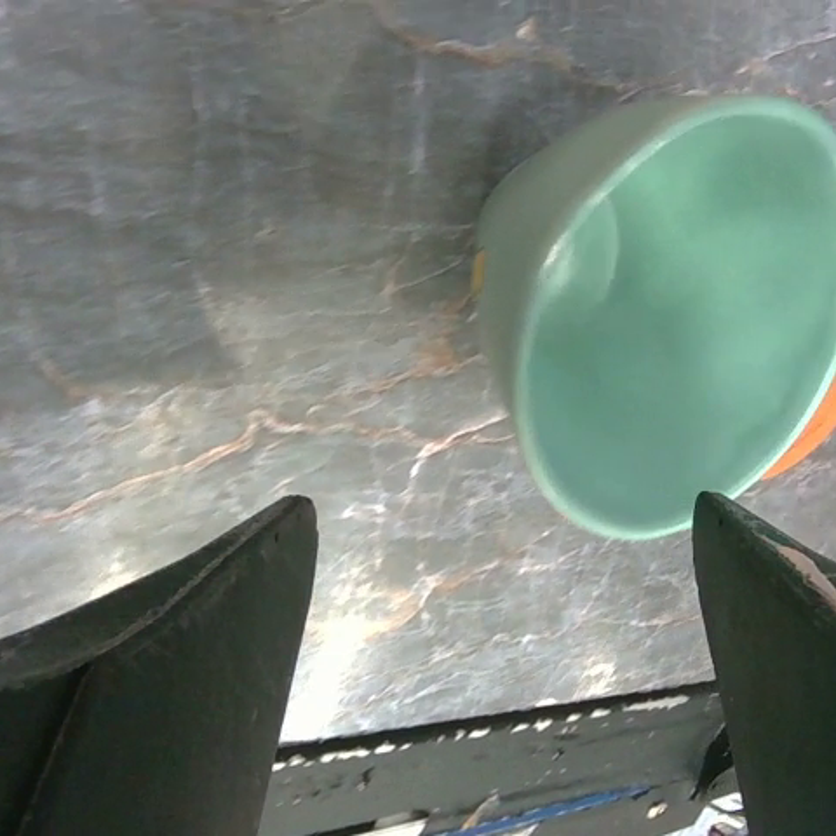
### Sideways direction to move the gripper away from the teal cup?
left

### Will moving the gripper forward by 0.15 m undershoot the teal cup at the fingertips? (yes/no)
no

